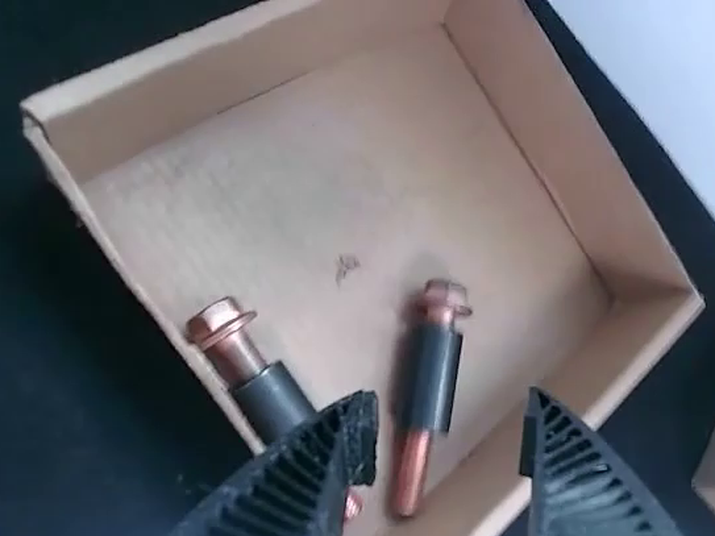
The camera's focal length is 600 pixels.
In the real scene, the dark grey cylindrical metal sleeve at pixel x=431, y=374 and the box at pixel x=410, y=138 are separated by 88 mm, point to point.
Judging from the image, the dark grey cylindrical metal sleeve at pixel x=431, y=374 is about 36 mm long.
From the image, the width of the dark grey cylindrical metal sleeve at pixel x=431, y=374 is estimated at 18 mm.
